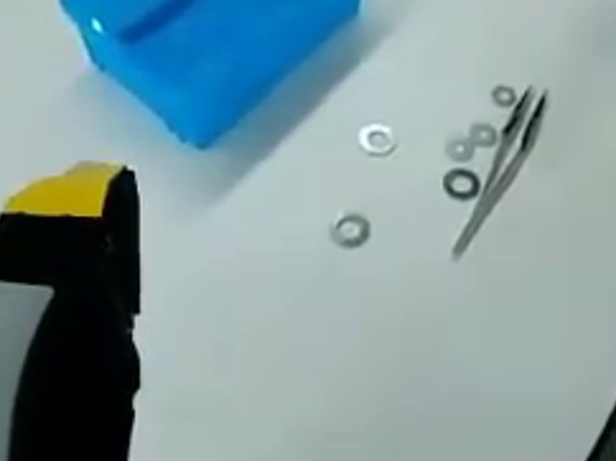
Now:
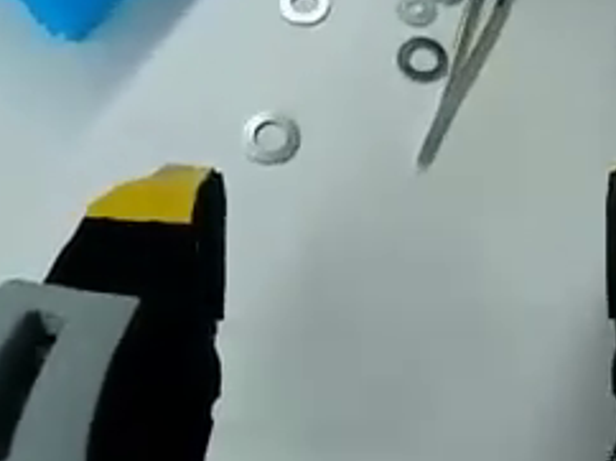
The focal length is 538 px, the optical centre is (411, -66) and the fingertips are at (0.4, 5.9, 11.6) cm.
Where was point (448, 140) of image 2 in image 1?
[478, 237]
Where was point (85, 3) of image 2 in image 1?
[209, 121]
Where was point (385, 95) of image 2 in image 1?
[433, 208]
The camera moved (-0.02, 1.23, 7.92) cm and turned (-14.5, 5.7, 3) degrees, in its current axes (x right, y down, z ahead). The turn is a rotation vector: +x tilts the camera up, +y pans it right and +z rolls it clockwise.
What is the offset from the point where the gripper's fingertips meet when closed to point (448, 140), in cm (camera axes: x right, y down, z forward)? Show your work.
Match in image 1: (478, 237)
Lens distortion: too large to triangulate
Depth ≈ 17.7 cm
Right of the camera ≈ 1.3 cm
Down from the camera ≈ 7.1 cm
Offset = (right, down, depth) - fingertips = (1.3, 7.1, 17.7) - (0.4, 5.9, 11.6) = (0.9, 1.2, 6.1) cm
Between the fingers? no
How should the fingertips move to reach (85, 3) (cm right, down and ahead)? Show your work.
Match in image 1: (209, 121)
Lens distortion: too large to triangulate
Depth ≈ 17.5 cm
Right of the camera ≈ -12.3 cm
Down from the camera ≈ 2.6 cm
Offset = (right, down, depth) - fingertips = (-12.3, 2.6, 17.5) - (0.4, 5.9, 11.6) = (-12.7, -3.3, 5.9) cm
Between the fingers? no
